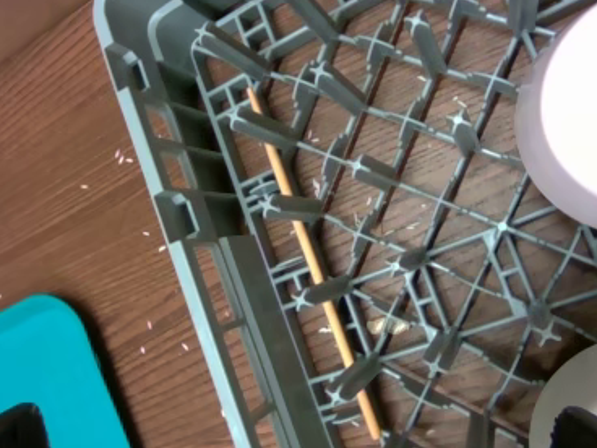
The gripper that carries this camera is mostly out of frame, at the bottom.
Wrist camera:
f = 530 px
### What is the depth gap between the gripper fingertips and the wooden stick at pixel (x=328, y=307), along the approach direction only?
About 215 millimetres.

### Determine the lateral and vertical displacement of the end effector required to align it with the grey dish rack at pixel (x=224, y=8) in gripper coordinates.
In the gripper's frame, pointing the fingers straight at the grey dish rack at pixel (x=224, y=8) calls for a shift of 53 millimetres left and 67 millimetres up.

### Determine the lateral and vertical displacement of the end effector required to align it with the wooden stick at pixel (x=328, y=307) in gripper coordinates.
The alignment correction needed for the wooden stick at pixel (x=328, y=307) in the gripper's own frame is 18 millimetres right and 105 millimetres down.

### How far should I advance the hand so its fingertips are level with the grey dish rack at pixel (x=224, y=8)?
Approx. 326 millimetres.

